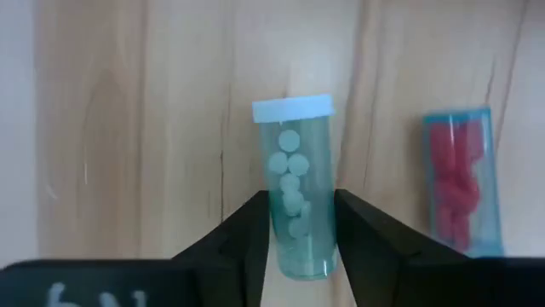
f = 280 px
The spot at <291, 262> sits 9.9 centimeters from the camera.
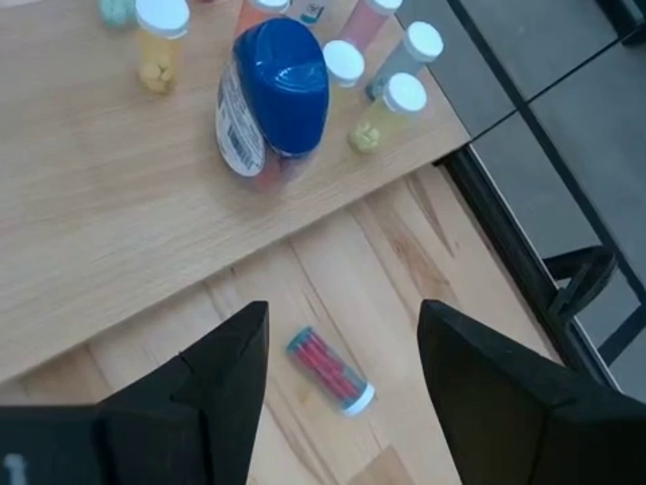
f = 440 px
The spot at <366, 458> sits 30.5 centimeters from the camera.
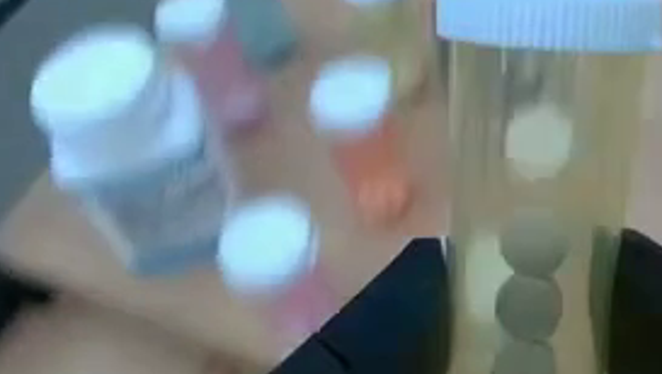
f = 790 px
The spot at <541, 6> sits 7.8 centimeters from the camera.
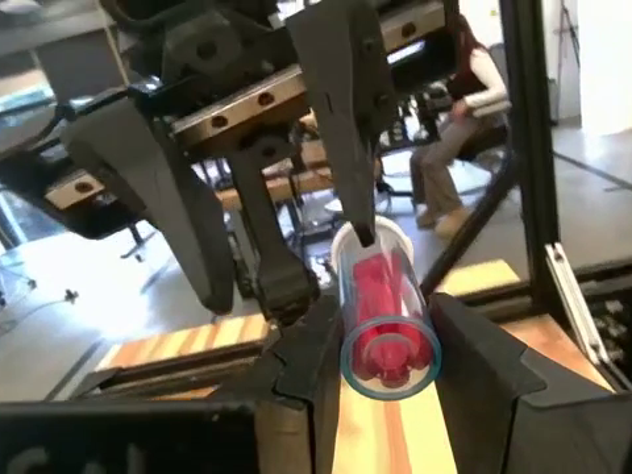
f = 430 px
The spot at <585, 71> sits 377.4 centimeters from the camera.
